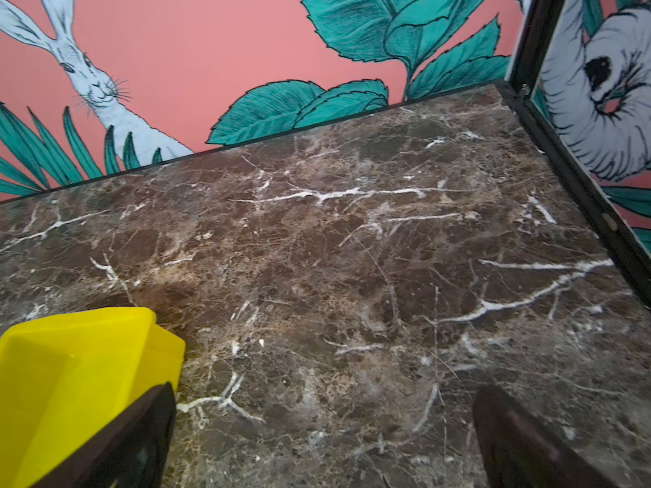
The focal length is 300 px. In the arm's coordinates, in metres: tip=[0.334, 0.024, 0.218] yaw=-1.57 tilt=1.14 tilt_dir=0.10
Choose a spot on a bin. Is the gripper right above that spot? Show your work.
Bin: at (59, 370)
Spot straight below the gripper: (373, 447)
Offset right in the picture ≈ -0.343 m
Offset up in the picture ≈ 0.074 m
Picture right, in the arm's axes = (cos(yaw), sin(yaw)) = (cos(-1.57), sin(-1.57)) = (0.001, -1.000)
Picture up, in the arm's axes = (-sin(yaw), cos(yaw)) = (1.000, 0.001)
Move = offset right · picture right + offset up · picture up = -0.343 · (0.001, -1.000) + 0.074 · (1.000, 0.001) = (0.074, 0.343) m
Goal = tip + move = (0.334, 0.024) + (0.074, 0.343) = (0.408, 0.367) m
Length of the move = √(0.074² + 0.343²) = 0.351 m
Lined up (within 0.02 m)? 0.351 ≥ 0.02, so no
